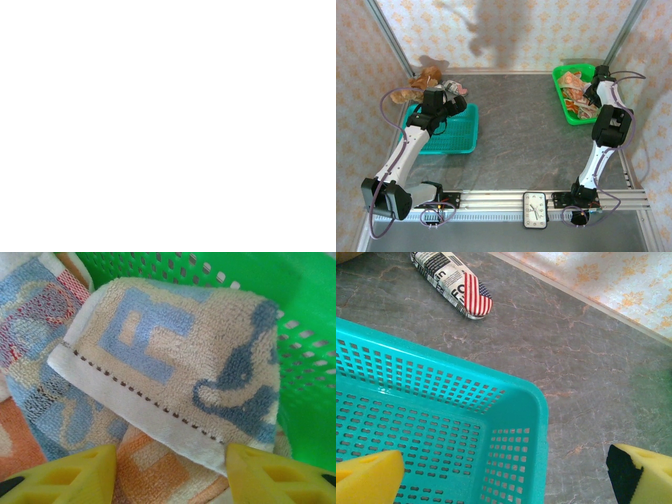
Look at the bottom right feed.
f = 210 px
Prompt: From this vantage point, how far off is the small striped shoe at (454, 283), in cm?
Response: 32.6 cm.

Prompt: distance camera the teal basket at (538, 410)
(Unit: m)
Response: 0.232 m.

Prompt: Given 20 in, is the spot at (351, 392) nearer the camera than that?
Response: Yes.

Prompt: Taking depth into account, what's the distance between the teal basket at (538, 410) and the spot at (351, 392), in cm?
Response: 23.1 cm.

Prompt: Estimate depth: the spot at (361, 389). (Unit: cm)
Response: 26.0 cm.

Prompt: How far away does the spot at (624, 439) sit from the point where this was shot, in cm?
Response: 41.1 cm.

